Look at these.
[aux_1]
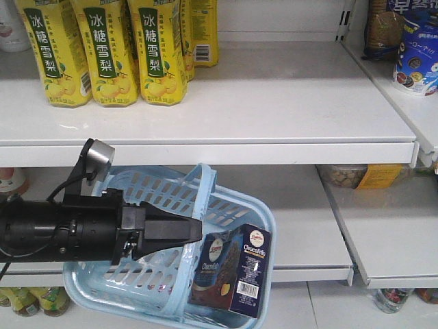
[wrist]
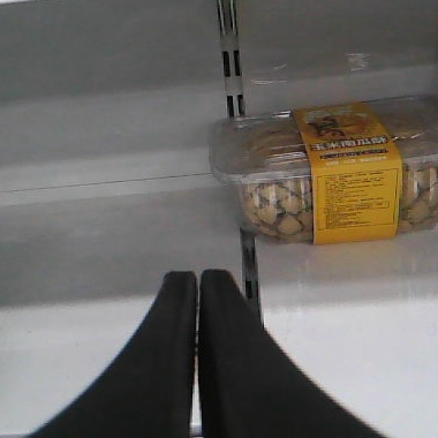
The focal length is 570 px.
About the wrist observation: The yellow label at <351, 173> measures 74 mm across.
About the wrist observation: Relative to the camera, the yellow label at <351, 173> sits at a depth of 474 mm.
